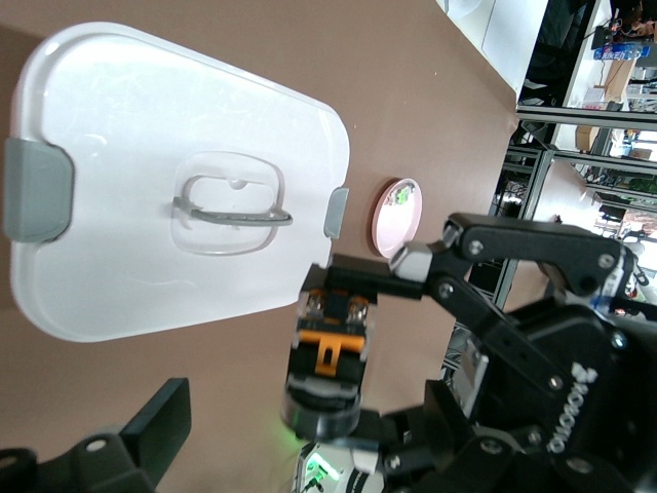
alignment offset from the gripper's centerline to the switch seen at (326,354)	0.008 metres to the right; 0.023 metres up
